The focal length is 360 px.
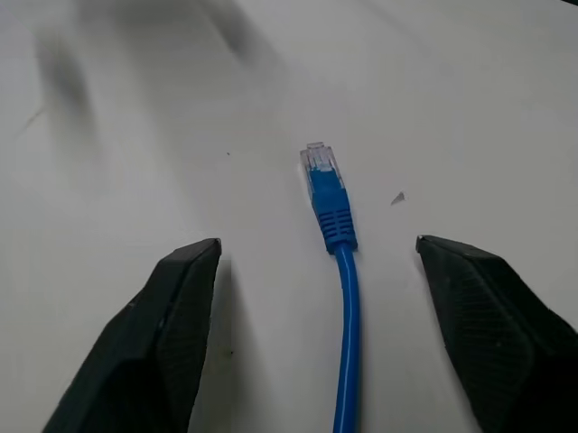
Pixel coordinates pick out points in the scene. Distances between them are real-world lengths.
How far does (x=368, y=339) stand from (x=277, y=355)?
2.5 centimetres

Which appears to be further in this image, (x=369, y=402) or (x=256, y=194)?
(x=256, y=194)

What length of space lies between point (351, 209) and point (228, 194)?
44mm

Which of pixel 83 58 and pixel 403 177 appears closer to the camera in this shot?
pixel 403 177

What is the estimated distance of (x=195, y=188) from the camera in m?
0.13

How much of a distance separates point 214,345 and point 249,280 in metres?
0.02

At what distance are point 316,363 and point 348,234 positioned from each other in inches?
1.50

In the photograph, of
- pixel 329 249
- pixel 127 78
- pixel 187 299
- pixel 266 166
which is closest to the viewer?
pixel 187 299

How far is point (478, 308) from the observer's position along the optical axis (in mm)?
70

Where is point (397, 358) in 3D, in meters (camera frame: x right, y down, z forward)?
(0.029, 0.037, 0.091)

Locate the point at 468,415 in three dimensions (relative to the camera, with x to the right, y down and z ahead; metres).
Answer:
(0.043, 0.047, 0.083)

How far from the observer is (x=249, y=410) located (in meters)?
0.09

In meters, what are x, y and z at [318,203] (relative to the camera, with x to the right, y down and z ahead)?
(0.011, -0.004, 0.116)

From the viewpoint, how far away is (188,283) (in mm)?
72

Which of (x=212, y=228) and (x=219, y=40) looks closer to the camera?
(x=212, y=228)

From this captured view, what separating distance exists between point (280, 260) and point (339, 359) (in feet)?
0.11

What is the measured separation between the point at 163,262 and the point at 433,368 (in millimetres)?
71

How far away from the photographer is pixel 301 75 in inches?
6.53

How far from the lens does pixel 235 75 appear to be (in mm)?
167

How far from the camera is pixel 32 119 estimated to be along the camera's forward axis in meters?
0.15

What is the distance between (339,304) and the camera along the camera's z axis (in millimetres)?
101

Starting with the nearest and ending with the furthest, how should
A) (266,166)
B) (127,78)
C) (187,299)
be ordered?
(187,299), (266,166), (127,78)

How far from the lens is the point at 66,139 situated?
0.483 ft
